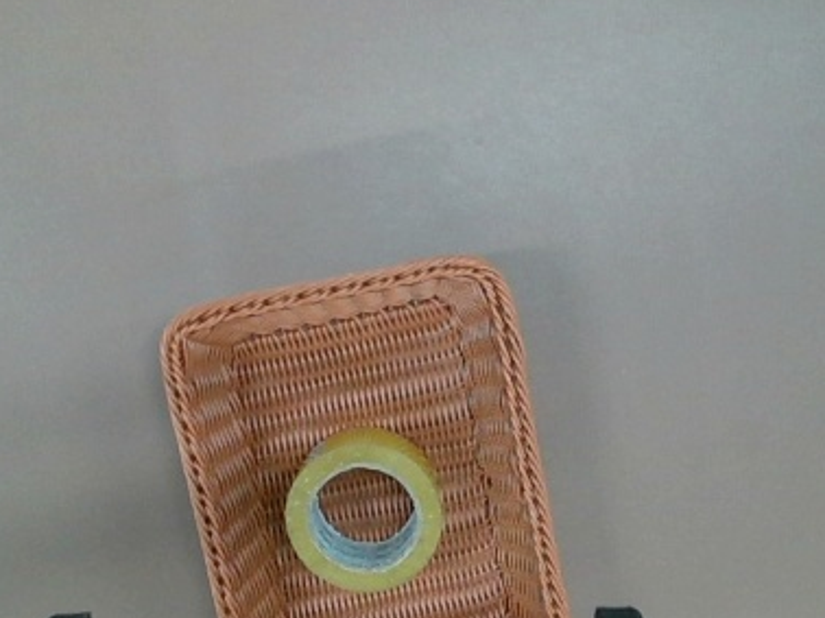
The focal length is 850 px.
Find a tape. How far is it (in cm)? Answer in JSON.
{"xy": [350, 564], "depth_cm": 61.6}
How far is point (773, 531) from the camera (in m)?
0.656
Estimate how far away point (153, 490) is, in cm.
65.7
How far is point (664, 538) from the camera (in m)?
0.658
